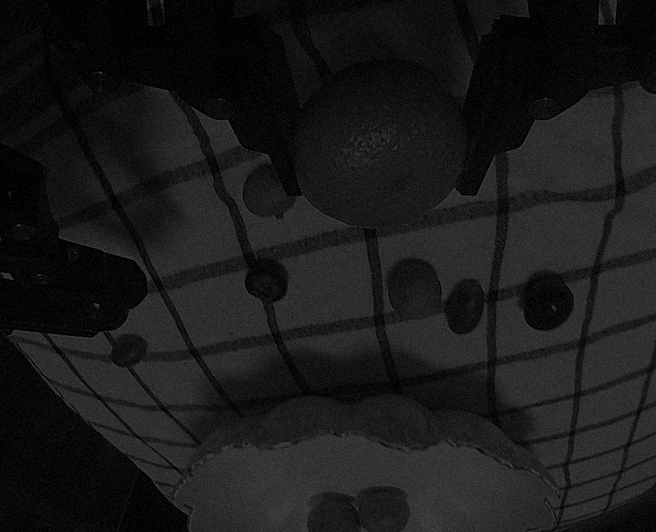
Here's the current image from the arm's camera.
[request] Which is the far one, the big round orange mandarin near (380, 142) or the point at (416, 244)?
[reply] point at (416, 244)
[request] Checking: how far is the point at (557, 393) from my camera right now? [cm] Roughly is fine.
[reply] 24
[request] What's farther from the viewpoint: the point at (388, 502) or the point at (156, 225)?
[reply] point at (388, 502)
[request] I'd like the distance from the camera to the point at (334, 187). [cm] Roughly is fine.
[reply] 10
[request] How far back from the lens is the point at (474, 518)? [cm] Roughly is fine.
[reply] 30
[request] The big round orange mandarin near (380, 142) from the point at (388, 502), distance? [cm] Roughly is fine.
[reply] 31
